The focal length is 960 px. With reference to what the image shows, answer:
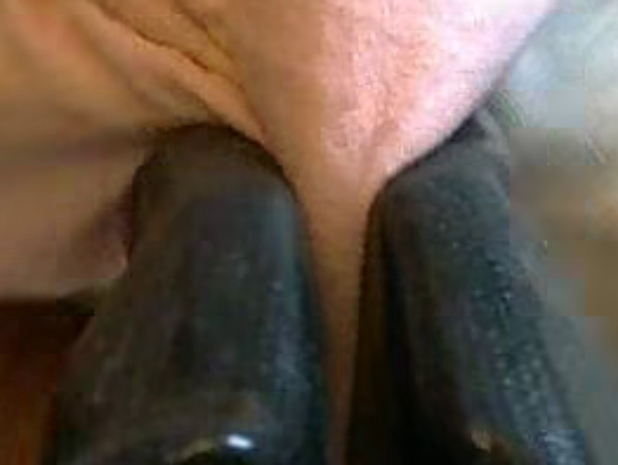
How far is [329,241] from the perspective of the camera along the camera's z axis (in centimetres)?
7.1

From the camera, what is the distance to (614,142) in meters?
0.272

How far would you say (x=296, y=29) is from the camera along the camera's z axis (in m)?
0.072

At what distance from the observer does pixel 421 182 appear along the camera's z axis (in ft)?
0.223

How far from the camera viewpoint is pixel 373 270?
0.218 feet

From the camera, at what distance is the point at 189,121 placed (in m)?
0.081

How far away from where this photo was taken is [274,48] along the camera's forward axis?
73 millimetres

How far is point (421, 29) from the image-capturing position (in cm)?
7.3

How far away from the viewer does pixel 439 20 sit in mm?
73
